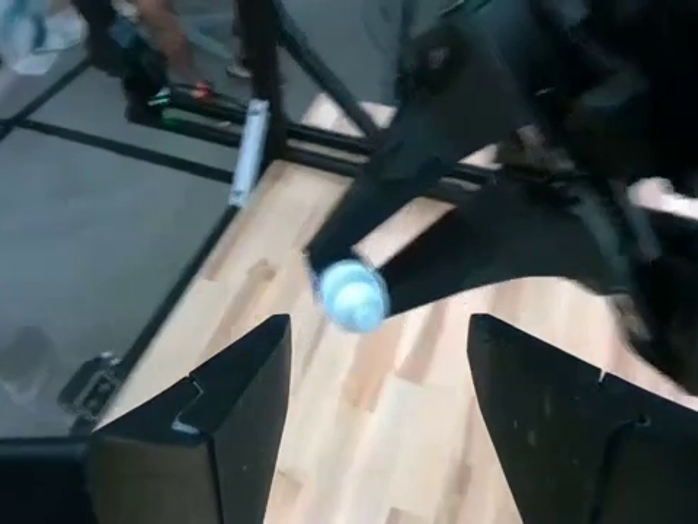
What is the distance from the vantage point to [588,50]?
0.12m

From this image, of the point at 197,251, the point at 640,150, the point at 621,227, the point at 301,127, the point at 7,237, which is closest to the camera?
the point at 640,150

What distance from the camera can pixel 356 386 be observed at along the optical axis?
53.4 cm

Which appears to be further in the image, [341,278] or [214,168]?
[214,168]

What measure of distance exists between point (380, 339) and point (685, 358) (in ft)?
1.43

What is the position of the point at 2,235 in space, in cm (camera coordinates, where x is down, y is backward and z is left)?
(-10.1, -174.5, 130.0)

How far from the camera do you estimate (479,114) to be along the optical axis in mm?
118

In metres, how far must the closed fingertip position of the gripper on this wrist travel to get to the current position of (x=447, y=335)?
0.48

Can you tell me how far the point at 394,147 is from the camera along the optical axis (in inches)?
5.26

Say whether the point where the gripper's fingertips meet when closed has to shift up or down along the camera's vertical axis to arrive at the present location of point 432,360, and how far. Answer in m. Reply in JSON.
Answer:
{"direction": "down", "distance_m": 0.096}

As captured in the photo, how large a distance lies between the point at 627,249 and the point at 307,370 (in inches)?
17.33

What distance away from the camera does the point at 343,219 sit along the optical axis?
0.14m

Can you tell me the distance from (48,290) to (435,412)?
1.56 metres

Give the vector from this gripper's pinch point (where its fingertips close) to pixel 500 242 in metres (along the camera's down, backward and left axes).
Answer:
(-0.023, -0.028, -0.034)

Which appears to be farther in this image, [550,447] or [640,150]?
[640,150]

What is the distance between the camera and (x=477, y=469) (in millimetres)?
482

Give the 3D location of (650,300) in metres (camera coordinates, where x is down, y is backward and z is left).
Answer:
(0.012, -0.152, -0.097)

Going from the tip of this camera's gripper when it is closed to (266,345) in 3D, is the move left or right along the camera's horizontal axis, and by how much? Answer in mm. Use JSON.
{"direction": "left", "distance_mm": 25}

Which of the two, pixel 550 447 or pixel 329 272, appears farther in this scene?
pixel 329 272

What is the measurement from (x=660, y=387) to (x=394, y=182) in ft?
1.80

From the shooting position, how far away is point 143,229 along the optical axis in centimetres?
176.8

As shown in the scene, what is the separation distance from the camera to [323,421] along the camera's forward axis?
1.672 ft

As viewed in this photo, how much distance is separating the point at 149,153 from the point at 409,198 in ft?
6.99

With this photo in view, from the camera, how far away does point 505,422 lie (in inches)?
3.72

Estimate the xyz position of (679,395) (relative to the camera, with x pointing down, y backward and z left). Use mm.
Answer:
(149, -531, -371)

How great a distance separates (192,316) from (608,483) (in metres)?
0.57

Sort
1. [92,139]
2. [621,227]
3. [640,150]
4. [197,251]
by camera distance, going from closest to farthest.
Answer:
1. [640,150]
2. [621,227]
3. [197,251]
4. [92,139]
